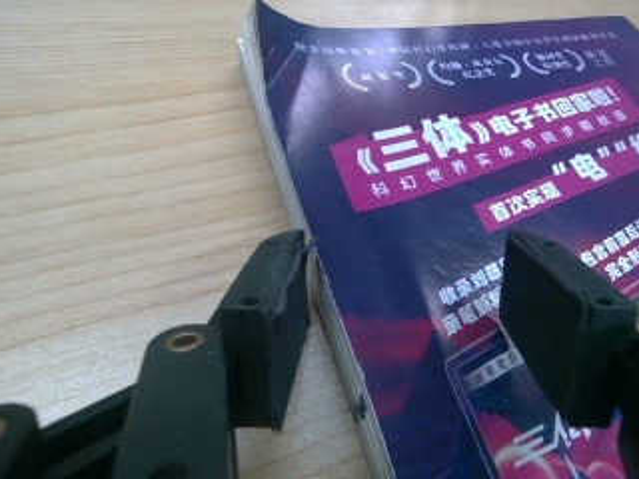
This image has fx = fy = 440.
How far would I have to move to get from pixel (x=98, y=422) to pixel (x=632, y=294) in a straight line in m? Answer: 0.13 m
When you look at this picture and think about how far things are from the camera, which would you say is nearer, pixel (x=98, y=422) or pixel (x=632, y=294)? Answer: pixel (x=98, y=422)
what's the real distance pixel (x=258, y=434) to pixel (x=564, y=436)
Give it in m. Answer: 0.07 m
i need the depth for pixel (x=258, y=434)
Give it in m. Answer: 0.10 m
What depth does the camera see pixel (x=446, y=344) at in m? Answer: 0.10 m
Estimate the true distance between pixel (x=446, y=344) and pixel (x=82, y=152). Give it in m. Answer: 0.12 m
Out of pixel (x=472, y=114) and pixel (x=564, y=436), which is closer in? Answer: pixel (x=564, y=436)
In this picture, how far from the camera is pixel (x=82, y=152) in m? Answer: 0.14 m
